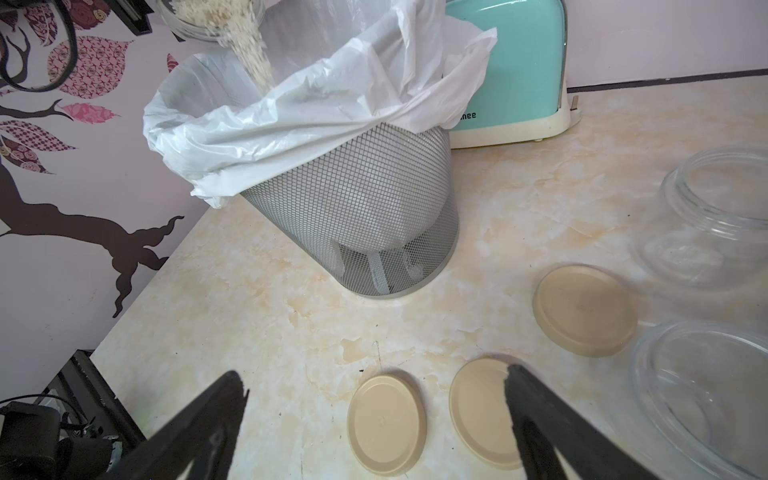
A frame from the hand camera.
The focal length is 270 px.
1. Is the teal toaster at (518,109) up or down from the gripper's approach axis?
In the gripper's frame, the vertical direction toward the teal toaster at (518,109) is up.
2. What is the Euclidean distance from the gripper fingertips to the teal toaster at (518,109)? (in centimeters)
About 41.5 cm from the teal toaster at (518,109).
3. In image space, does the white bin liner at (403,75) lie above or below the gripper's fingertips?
The white bin liner at (403,75) appears above the gripper's fingertips in the picture.
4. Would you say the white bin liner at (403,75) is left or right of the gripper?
Going by the photo, right.
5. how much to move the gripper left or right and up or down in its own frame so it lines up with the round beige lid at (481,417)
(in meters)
Move the gripper 0.099 m to the right and 0.170 m down.
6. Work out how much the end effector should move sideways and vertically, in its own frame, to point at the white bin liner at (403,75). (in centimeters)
In the tool frame, pointing the fingers straight at the white bin liner at (403,75) calls for a shift of 1.6 cm to the right and 9.3 cm up.
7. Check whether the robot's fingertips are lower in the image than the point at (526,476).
No.
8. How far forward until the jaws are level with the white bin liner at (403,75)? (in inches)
About 4.7 in along the axis.
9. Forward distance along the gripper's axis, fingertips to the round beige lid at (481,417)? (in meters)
Looks like 0.091 m.
